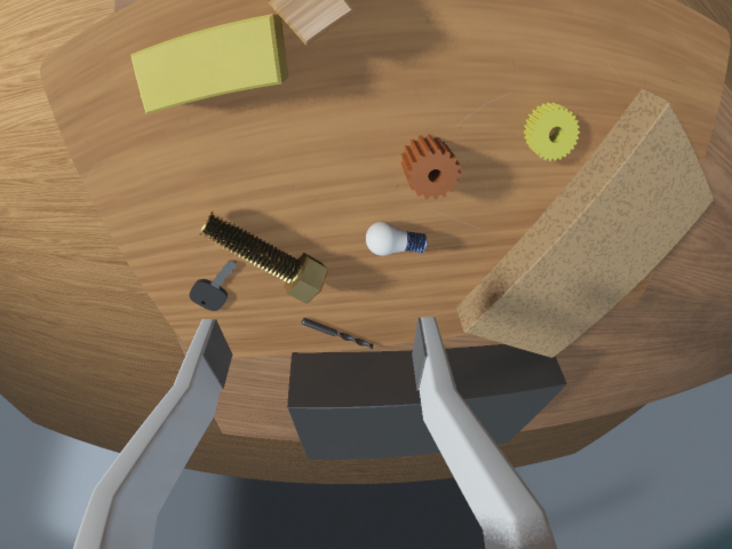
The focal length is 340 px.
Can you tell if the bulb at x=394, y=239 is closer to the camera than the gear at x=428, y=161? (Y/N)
N
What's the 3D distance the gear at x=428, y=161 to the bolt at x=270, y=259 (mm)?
100mm
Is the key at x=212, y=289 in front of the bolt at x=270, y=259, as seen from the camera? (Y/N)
N
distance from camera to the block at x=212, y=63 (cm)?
10.7cm
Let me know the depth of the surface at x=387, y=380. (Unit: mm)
261mm
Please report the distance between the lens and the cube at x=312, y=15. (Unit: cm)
9.8cm
